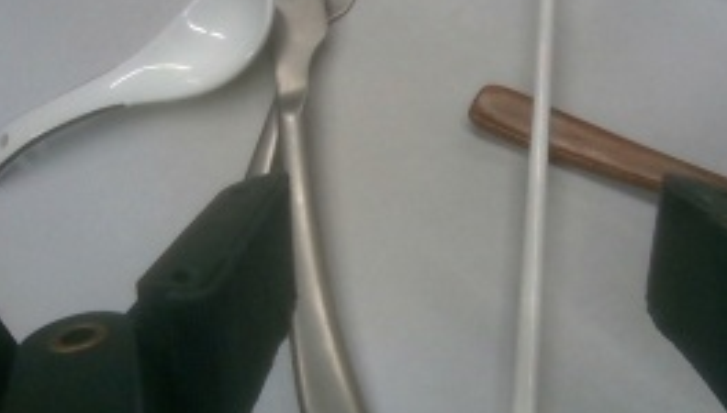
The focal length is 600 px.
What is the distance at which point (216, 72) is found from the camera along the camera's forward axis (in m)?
0.214

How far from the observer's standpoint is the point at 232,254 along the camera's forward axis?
7.7cm

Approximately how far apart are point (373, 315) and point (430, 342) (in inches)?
0.78

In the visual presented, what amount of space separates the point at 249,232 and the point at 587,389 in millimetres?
123

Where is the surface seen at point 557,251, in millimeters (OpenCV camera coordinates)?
(59, 14, 178)

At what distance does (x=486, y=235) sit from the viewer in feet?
0.607

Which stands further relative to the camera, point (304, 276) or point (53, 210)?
point (53, 210)

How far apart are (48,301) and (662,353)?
0.653 feet

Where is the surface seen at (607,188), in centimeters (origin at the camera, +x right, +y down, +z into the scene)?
(7.6, -0.5, 17.9)

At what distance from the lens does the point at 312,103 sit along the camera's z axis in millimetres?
216

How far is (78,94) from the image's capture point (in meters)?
0.228

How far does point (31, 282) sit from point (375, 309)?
12.5 cm

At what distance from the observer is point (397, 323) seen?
0.603 feet

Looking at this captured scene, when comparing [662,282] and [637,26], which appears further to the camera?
[637,26]

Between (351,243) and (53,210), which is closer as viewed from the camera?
(351,243)

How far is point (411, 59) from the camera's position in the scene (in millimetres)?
212

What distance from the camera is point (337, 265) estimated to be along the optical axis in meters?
0.195

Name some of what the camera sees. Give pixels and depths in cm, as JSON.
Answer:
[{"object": "wooden spoon", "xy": [604, 152], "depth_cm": 17.7}]
